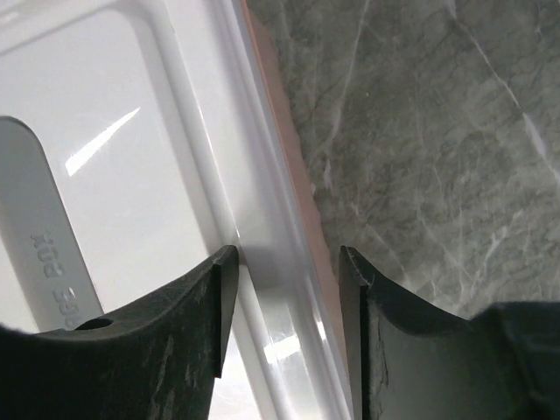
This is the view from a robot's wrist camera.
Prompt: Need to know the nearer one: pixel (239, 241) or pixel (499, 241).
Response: pixel (239, 241)

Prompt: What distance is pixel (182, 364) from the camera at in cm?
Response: 9

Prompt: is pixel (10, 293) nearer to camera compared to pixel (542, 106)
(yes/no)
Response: Yes.

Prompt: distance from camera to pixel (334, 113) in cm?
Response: 28

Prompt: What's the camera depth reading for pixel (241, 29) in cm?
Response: 15

